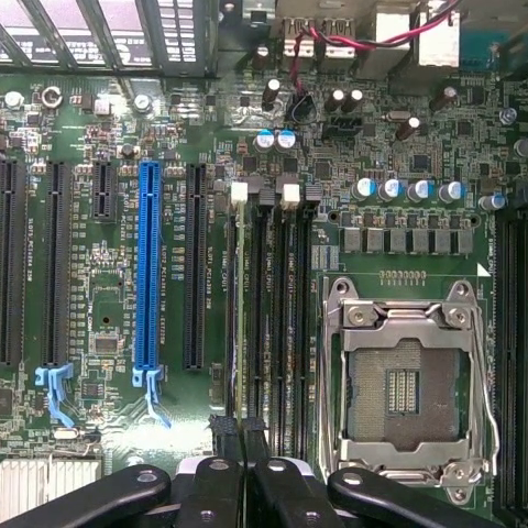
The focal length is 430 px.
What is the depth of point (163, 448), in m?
0.197
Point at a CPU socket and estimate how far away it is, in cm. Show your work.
Location: (404, 384)
Opposite edges: (318, 388), (488, 393)
Size in pixels = √((488 - 318)² + (393 - 388)²) = 170 px
True size ≈ 7.9 cm
Distance from the camera = focal length · true size / size in pixels = 430 · 7.9 / 170 = 20.0 cm
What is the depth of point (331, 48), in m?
0.188
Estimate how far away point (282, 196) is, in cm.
18.4
